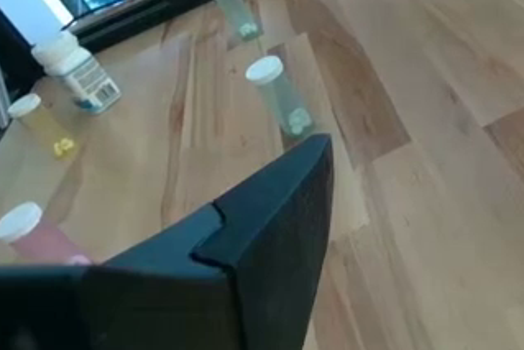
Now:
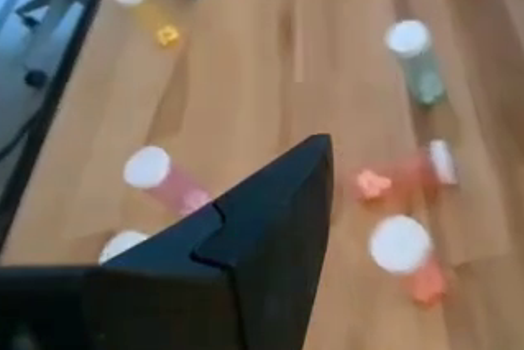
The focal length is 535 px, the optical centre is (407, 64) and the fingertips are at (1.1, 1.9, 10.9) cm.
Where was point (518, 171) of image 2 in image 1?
[373, 162]
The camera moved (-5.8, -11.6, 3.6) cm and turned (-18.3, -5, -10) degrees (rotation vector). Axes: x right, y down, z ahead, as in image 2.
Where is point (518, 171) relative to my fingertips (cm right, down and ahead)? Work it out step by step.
Same point in image 1: (373, 162)
Lens distortion: small
With the camera's turn undone = (373, 162) rotated by (18.3, 5, 10) degrees = (419, -13)
Parallax in y = -13 − 171 = -184 px
Pixels from centre = -13 − 64 = -77 px
Depth = (focal length × move down − pixels from centre × move ahead) ÷ parallax = (535 × (-11.6) − (-77) × 3.6) ÷ (-184) = (-6206 − (-277.2)) ÷ (-184) = -5928.8 ÷ (-184) = 32.2 cm
Right of the camera = (x − centre x) × depth ÷ focal length = (518 − 407) × 32.2 ÷ 535 = 6.7 cm
Down from the camera = (y − centre y) × depth ÷ focal length = (171 − 64) × 32.2 ÷ 535 = 6.4 cm
From the fingertips = (right, down, depth) − fingertips = (6.7, 6.4, 32.2) − (1.1, 1.9, 10.9) = (5.6, 4.5, 21.3) cm
Between the fingers? no
